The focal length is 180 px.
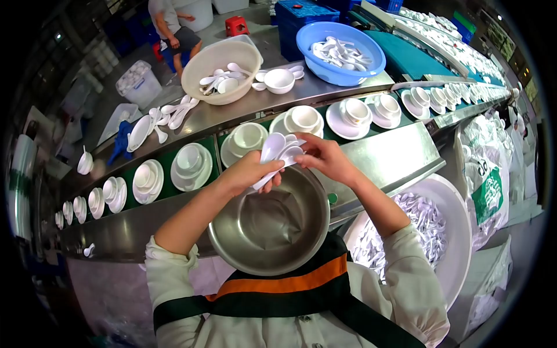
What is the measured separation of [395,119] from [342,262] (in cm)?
54.0

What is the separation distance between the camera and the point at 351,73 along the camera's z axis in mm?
523

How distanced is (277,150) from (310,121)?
0.859 feet

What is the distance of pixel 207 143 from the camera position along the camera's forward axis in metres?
0.564

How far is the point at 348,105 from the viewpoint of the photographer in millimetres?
504

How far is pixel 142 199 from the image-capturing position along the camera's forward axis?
1.585ft

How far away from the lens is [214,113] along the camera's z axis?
0.570m

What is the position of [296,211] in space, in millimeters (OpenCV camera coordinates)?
(49, 117, 435)

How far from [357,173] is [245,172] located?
0.673ft

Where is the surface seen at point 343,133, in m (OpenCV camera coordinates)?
(0.210, -0.099, 0.531)

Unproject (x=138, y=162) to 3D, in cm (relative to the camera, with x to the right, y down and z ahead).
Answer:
(-54.6, -0.9, 55.2)

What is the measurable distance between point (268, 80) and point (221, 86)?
0.156m

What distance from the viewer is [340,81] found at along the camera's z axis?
561 millimetres

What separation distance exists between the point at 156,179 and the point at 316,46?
0.764 metres

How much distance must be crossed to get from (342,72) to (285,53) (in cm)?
163.6

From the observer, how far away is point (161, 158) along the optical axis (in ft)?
1.871

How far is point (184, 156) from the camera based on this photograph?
0.497 meters

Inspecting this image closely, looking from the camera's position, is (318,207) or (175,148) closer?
(318,207)

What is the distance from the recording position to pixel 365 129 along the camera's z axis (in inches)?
20.89
